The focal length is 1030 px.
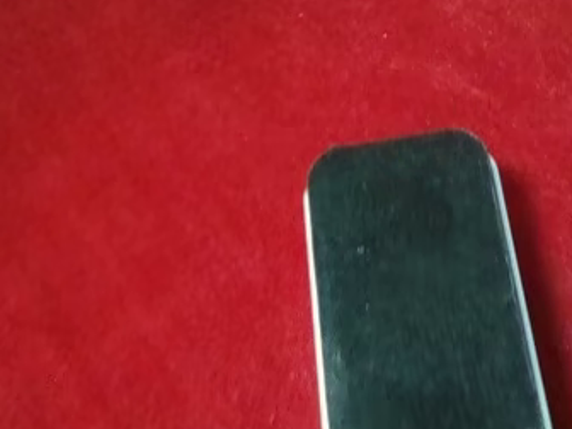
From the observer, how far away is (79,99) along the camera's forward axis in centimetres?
43.0

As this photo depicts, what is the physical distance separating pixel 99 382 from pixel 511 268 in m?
0.141

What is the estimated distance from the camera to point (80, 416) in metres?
0.343

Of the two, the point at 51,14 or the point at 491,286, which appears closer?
the point at 491,286

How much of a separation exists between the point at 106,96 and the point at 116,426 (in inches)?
5.86

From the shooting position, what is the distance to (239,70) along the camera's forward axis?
1.390 ft

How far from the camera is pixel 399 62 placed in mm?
409

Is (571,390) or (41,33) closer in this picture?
(571,390)

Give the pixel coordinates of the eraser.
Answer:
(433, 351)

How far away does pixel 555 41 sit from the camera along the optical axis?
400 millimetres

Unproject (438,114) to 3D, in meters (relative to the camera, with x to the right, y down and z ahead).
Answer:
(0.058, -0.038, 0.389)

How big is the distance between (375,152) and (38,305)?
132mm

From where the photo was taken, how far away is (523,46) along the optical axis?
1.318ft

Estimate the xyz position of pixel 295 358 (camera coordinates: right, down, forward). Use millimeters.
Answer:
(3, 47, 341)

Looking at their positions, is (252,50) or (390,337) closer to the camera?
(390,337)

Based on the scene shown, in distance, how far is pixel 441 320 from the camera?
0.309 metres

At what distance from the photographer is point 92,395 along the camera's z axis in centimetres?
34.7

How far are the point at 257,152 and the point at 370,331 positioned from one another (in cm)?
10.8
